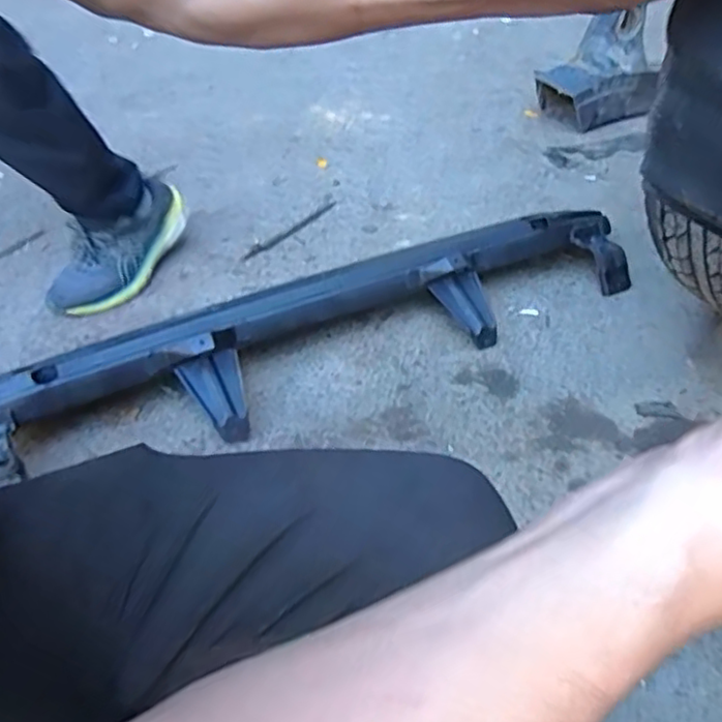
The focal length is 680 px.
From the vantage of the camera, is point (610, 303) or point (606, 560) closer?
point (606, 560)

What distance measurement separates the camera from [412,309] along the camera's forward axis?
44.51 inches

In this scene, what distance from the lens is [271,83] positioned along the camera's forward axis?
2064 mm

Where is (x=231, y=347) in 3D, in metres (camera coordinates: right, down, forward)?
(-0.183, -0.021, 0.970)

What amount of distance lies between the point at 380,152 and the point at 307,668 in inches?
61.96

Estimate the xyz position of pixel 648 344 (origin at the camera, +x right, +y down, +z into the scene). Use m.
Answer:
(0.444, -0.026, 1.030)

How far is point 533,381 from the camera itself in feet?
3.254

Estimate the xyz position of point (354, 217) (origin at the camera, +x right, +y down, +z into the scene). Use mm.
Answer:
(-13, -302, 1415)

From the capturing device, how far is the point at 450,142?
1.670m

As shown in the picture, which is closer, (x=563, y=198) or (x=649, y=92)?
(x=563, y=198)

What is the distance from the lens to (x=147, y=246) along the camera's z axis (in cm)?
118.0

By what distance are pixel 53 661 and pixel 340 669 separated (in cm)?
23.3

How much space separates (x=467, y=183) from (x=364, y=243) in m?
0.342

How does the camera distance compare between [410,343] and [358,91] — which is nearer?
[410,343]

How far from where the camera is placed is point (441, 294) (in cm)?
106.9

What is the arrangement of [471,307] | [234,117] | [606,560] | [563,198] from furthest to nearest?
[234,117], [563,198], [471,307], [606,560]

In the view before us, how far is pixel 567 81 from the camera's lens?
1627mm

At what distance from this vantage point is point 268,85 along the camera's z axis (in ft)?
6.763

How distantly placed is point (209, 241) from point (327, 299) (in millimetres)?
423

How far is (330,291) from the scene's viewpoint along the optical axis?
104.0 centimetres

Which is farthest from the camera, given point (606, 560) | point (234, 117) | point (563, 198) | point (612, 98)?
point (234, 117)

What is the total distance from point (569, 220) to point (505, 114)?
0.797m

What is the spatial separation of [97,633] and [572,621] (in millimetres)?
282
